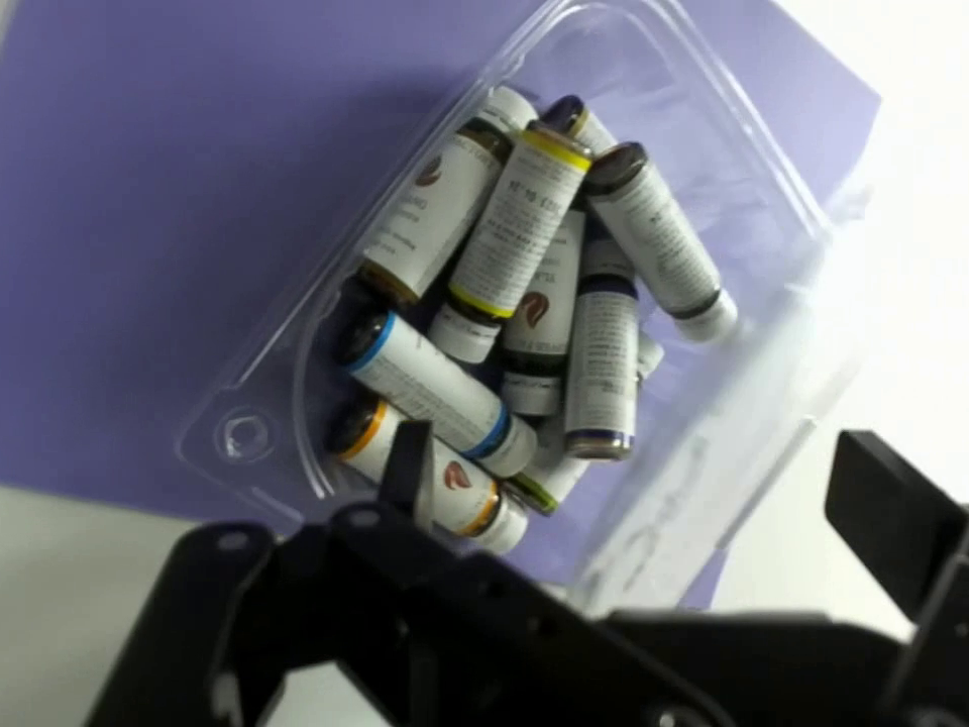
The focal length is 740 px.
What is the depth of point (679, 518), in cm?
33.1
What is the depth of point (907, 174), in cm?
37.3
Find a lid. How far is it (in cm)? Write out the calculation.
Position in the image: (459, 336)
Edges: (432, 322), (491, 349)
Span in pixels = sqrt((491 - 432)^2 + (349 - 322)^2) = 65 px
Real span ≈ 2.1 cm
Distance from the camera = focal length * real span / span in pixels = 740 * 2.1 / 65 = 23.9 cm
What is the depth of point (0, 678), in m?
0.215
